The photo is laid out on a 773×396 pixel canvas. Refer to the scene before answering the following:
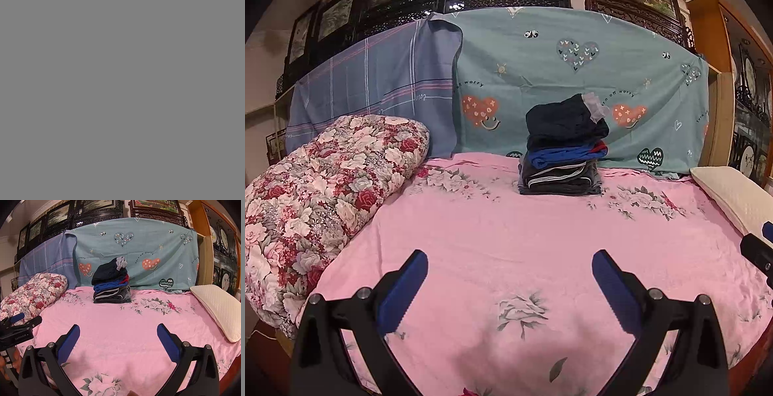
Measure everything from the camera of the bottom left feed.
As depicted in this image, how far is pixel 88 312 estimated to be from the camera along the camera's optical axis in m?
0.528

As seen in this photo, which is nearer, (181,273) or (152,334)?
(152,334)

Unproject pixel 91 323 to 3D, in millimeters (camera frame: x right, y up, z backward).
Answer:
(-139, -127, -439)

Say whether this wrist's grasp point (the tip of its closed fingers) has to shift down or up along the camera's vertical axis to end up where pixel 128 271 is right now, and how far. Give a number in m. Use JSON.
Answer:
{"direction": "up", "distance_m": 0.264}

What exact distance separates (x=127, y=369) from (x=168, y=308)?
0.457 meters

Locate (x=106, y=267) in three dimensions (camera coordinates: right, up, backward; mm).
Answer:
(-76, 194, -550)

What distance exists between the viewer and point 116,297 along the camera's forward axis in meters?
0.592

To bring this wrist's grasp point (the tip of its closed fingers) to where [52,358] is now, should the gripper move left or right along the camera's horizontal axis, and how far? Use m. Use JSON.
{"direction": "left", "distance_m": 0.054}

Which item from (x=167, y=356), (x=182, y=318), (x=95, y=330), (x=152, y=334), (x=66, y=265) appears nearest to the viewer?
(x=167, y=356)

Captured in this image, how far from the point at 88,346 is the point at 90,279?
681 mm

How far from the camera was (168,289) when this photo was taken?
73.7 centimetres

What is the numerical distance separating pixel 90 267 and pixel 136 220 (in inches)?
23.53

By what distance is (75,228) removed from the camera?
0.648 meters

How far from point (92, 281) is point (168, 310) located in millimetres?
512

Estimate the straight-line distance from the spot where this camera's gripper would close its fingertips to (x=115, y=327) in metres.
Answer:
0.305

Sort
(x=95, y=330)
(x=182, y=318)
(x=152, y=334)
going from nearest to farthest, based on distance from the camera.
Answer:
(x=152, y=334), (x=95, y=330), (x=182, y=318)

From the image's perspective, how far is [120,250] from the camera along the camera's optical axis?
2.302 ft

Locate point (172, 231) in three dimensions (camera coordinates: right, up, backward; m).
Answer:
(0.467, 0.590, -0.558)

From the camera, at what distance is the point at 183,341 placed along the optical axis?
293mm

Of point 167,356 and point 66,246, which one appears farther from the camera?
point 66,246

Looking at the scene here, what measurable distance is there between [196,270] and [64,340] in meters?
1.035

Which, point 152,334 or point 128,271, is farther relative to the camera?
point 128,271

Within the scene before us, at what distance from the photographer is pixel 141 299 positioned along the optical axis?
65.0 cm

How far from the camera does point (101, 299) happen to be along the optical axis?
60.5cm

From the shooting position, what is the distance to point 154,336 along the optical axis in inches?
13.52

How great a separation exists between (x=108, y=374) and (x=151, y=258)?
791mm

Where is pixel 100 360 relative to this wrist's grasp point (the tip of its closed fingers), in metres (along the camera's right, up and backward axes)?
(-0.062, -0.163, -0.118)
